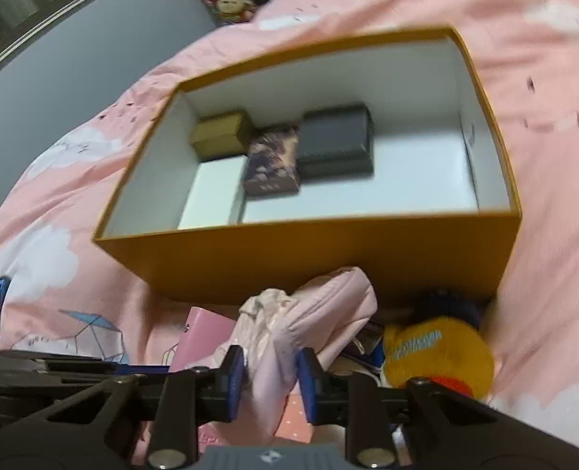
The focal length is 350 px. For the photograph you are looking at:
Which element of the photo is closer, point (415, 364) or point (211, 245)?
point (415, 364)

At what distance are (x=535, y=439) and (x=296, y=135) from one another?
1.192ft

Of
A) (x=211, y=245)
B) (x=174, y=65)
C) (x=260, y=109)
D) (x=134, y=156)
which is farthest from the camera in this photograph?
(x=174, y=65)

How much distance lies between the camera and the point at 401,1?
480 mm

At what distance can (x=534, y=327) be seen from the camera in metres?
0.178

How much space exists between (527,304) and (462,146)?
0.186 meters

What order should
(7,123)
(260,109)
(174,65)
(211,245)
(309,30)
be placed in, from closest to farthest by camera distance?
(211,245) < (260,109) < (309,30) < (174,65) < (7,123)

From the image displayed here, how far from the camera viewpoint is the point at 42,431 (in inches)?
1.96

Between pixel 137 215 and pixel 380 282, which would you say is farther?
pixel 137 215

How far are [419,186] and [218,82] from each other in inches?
9.20

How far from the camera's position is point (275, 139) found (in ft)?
1.268

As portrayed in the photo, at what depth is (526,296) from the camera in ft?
0.641

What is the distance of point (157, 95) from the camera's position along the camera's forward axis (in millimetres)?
602

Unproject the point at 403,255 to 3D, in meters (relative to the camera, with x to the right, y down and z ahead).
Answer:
(0.065, 0.011, 0.195)

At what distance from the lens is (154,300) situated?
1.077 ft

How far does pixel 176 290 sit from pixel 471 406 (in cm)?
28.0

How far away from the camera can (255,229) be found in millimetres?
201

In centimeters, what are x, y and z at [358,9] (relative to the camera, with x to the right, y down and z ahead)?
(11.9, -38.3, 50.5)

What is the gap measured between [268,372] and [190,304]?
21.5 centimetres

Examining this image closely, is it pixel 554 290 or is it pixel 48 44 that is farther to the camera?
pixel 48 44

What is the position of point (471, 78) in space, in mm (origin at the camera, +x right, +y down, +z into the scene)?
(138, -122, 226)

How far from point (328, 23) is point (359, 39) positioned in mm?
292

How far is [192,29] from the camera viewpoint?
1754 mm
